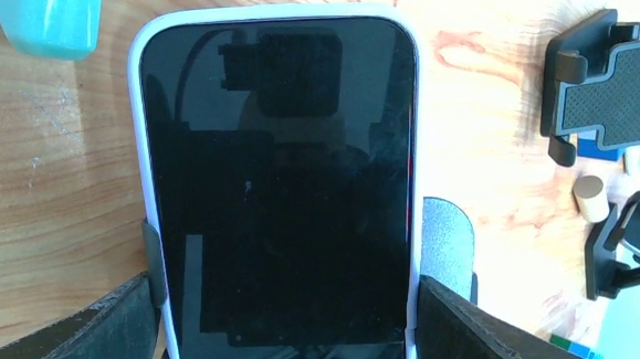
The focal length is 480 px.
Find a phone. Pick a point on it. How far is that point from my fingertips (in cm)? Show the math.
Where the fingertips would meet: pixel (287, 285), depth ≈ 14.9 cm
Phone: pixel (274, 85), depth ≈ 11.6 cm
Forward = object depth − fingertip depth = 11.6 − 14.9 = -3.3 cm
Right of the fingertips ≈ -0.3 cm
Down from the fingertips ≈ -5.2 cm
Straight-line distance = √(forward² + right² + down²) = √((-3.3)² + (-0.3)² + (-5.2)²) = 6.2 cm
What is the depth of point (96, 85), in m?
0.132
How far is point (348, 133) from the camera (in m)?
0.120
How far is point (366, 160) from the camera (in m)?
0.122
